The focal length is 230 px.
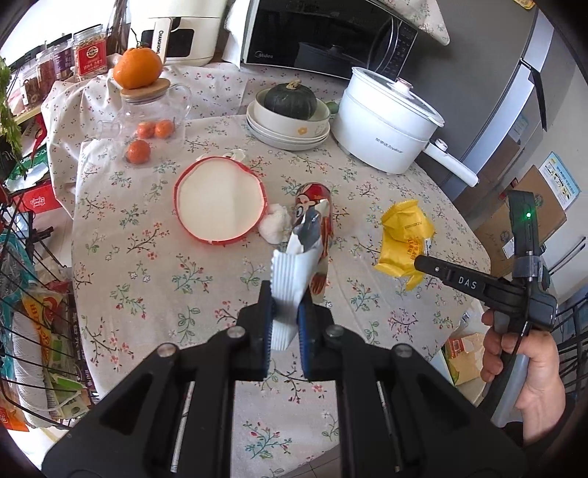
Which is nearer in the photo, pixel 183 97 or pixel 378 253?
pixel 378 253

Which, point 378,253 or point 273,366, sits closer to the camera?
point 273,366

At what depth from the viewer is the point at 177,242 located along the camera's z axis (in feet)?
0.836

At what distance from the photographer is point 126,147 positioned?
31.4 centimetres

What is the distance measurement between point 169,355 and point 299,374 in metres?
0.186

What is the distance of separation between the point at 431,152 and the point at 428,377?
1.822 ft

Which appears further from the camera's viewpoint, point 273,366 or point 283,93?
point 283,93

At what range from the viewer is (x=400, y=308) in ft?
0.899

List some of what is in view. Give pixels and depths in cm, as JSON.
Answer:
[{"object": "white crimped-edge foil wrapper", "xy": [292, 272], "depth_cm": 9.9}, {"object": "floral tablecloth", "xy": [147, 257], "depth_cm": 23.2}, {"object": "round red-rimmed paper lid", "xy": [221, 200], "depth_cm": 27.7}]

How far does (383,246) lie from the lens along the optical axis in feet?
0.848

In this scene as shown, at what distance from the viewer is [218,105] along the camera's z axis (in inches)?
18.39

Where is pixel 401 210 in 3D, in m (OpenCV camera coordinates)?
(0.138, -0.025, 0.240)

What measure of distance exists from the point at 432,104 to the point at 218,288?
32.33 inches

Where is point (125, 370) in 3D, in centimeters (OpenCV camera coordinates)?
(-15.9, 13.9, 15.3)

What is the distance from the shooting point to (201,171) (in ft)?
0.908

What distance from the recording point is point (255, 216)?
0.918 ft

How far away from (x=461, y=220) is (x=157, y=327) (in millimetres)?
660

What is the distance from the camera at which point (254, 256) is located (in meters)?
0.273
